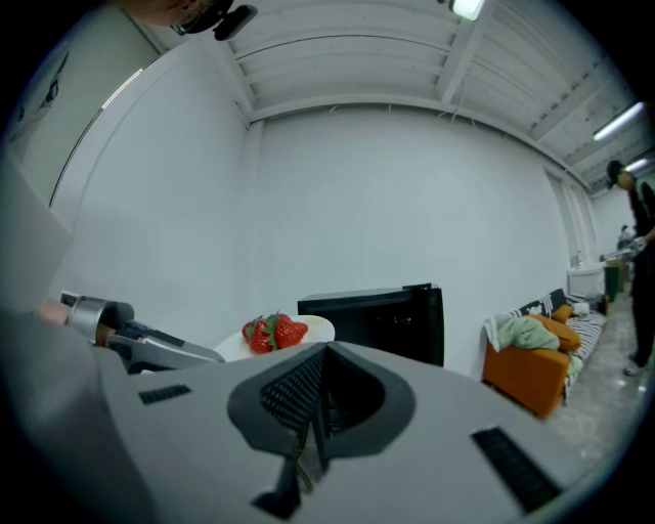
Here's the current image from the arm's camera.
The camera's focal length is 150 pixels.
Input: Work out how far the spot at pixel (388, 216) is from the camera's viewpoint.
Output: 100.7 cm
Input: depth from camera for the spot at pixel (309, 268)
Output: 100.1 cm
Input: the camera and the spot at pixel (352, 200) less than 230 cm apart? Write 1 for yes and 0 for no.
Output: 1
Input: Of the two, the spot at pixel (193, 183) and the spot at pixel (322, 159), which is closest to the camera?
Output: the spot at pixel (193, 183)
Input: Give me the depth of the spot at pixel (253, 225).
Output: 105.4 cm
Input: What's the range from the camera to the spot at pixel (355, 206)?
Output: 102.8 cm
